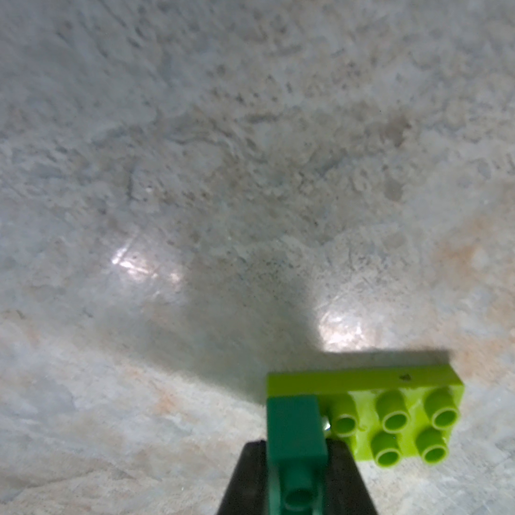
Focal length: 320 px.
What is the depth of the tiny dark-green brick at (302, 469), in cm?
7.6
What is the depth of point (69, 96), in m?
0.06
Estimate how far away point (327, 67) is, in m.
0.06
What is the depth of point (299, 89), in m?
0.06
